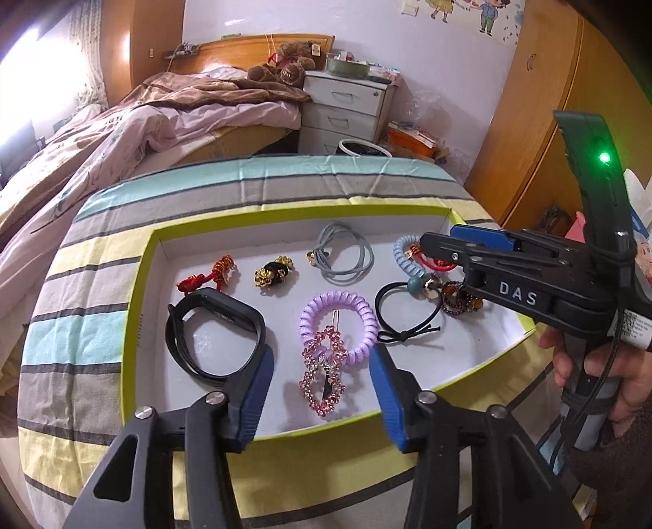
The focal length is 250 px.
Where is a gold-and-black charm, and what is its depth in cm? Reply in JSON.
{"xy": [273, 275], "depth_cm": 16.7}
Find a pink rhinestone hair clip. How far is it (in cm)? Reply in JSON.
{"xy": [324, 366], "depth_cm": 14.0}
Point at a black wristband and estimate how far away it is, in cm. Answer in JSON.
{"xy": [216, 338], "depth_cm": 14.6}
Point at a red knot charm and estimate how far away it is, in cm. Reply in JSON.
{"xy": [215, 275], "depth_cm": 15.8}
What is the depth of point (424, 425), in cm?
6.7
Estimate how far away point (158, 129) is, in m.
0.49
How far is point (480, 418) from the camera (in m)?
0.06
